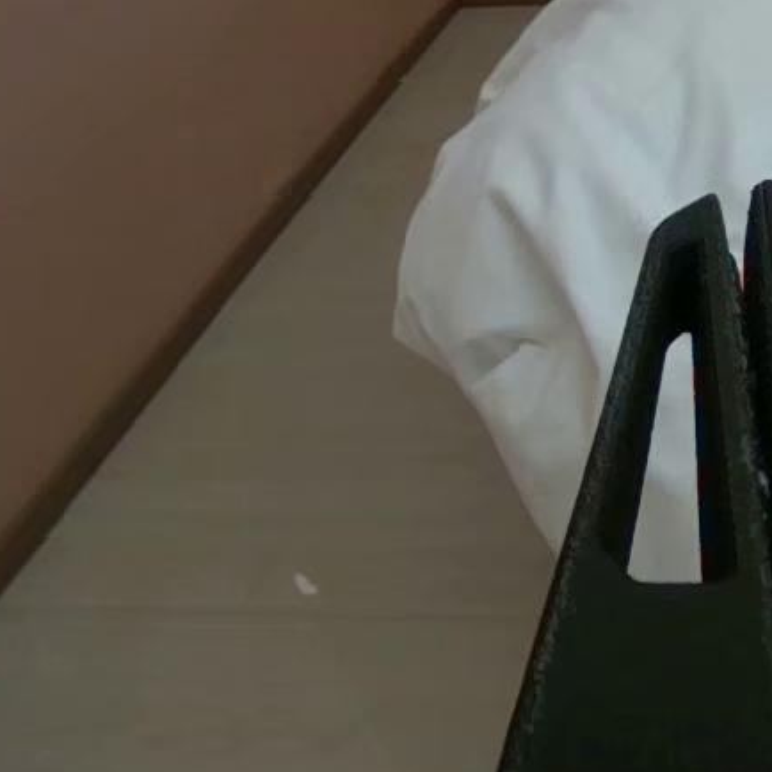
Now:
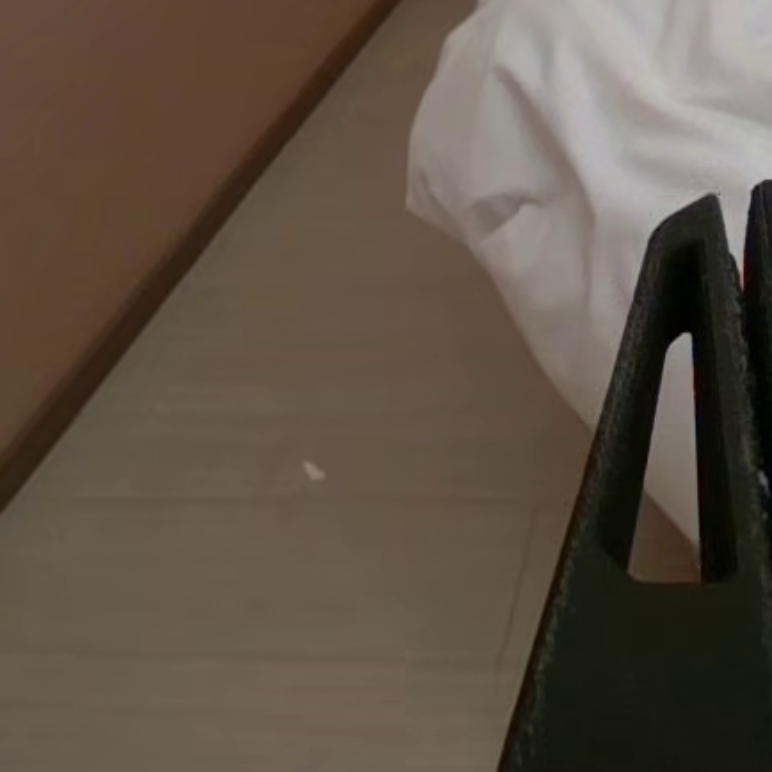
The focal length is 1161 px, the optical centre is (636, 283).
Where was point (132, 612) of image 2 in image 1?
[111, 734]
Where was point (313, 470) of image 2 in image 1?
[305, 583]
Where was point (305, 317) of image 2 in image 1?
[302, 408]
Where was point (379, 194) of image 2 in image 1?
[383, 276]
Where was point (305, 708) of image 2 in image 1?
out of view
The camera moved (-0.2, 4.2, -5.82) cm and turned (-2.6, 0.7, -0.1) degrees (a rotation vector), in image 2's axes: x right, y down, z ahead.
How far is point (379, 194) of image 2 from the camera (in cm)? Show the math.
Match in image 1: (383, 276)
Lens distortion: small
Corrected for the turn = (383, 276) rotated by (2.6, -0.7, 0.1) degrees = (368, 223)
Parallax in y = 223 - 194 = 29 px
Pixels from centre = 223 - 283 = -60 px
Depth = (focal length · move down - pixels from centre · move ahead) / parallax = (1161 · 4.2 - (-60) · (-5.82)) / 29 = (4876.2 - 349.2) / 29 = 4527 / 29 = 156.1 cm
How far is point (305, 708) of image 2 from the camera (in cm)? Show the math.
Match in image 1: out of view, so can't triangulate
Depth ≈ 97.9 cm
